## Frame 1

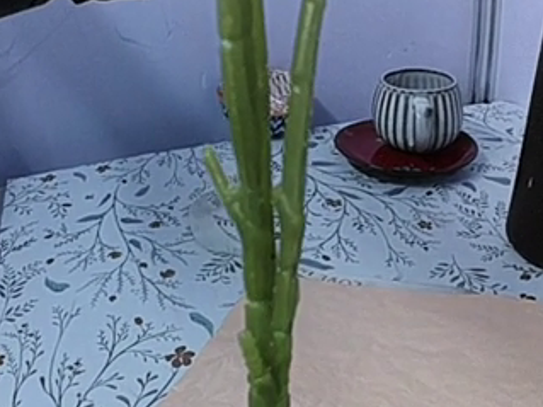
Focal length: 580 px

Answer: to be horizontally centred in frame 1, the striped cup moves left.
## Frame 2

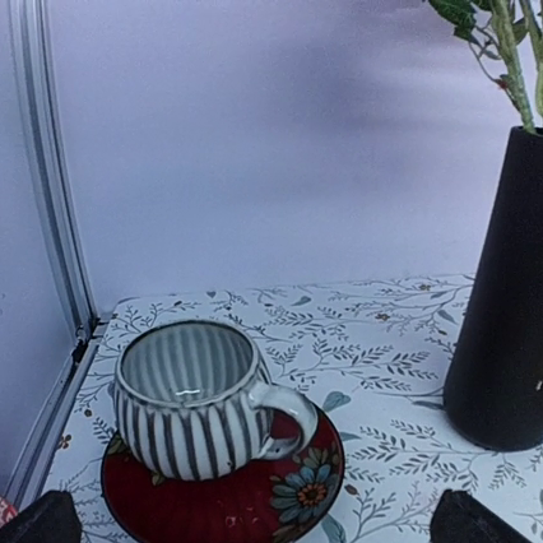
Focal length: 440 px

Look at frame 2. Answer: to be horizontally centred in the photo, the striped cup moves right.
